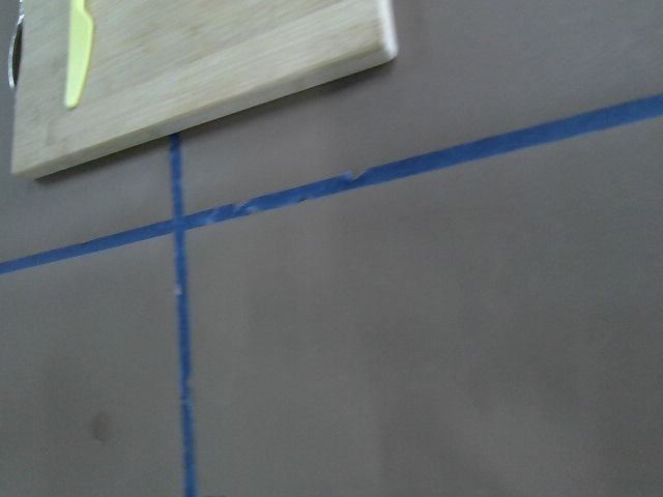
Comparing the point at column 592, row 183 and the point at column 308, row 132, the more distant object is the point at column 308, row 132.
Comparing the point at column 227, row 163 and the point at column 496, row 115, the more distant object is the point at column 227, row 163.
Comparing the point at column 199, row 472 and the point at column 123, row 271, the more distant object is the point at column 123, row 271.
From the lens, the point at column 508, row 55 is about 24.1 centimetres away.
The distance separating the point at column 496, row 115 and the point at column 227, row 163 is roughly 16.8 centimetres.
